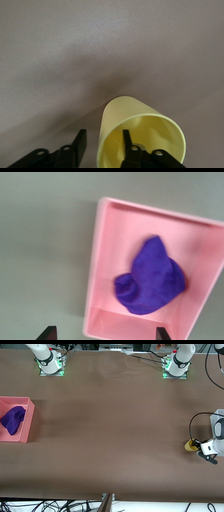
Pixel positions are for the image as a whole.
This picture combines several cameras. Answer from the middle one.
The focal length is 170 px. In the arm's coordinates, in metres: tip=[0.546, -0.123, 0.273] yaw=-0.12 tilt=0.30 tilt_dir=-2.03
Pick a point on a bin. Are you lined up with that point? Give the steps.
Bin: pixel (93, 273)
Where the gripper would land: (125, 250)
Gap right in the picture ≈ -0.061 m
Gap up in the picture ≈ -0.024 m
Picture right, in the arm's axes = (cos(yaw), sin(yaw)) = (cos(-0.12), sin(-0.12)) = (0.993, -0.120)
Picture up, in the arm's axes = (-sin(yaw), cos(yaw)) = (0.120, 0.993)
Move = gap right * picture right + gap up * picture up = -0.061 * (0.993, -0.120) + (-0.024) * (0.120, 0.993) = (-0.063, -0.017) m
New position = tip + move = (0.546, -0.123) + (-0.063, -0.017) = (0.483, -0.140) m
Distance to move = sqrt((-0.063)^2 + (-0.017)^2) = 0.065 m
Lined up (within 0.02 m)? 0.065 >= 0.02, so no
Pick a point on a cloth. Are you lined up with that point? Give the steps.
Cloth: pixel (153, 277)
Where the gripper would land: (125, 250)
Gap right in the picture ≈ 0.072 m
Gap up in the picture ≈ -0.063 m
Picture right, in the arm's axes = (cos(yaw), sin(yaw)) = (cos(-0.12), sin(-0.12)) = (0.993, -0.120)
Picture up, in the arm's axes = (-sin(yaw), cos(yaw)) = (0.120, 0.993)
Move = gap right * picture right + gap up * picture up = 0.072 * (0.993, -0.120) + (-0.063) * (0.120, 0.993) = (0.064, -0.071) m
New position = tip + move = (0.546, -0.123) + (0.064, -0.071) = (0.610, -0.194) m
Distance to move = sqrt(0.064^2 + (-0.071)^2) = 0.096 m
Lined up (within 0.02 m)? 0.096 >= 0.02, so no
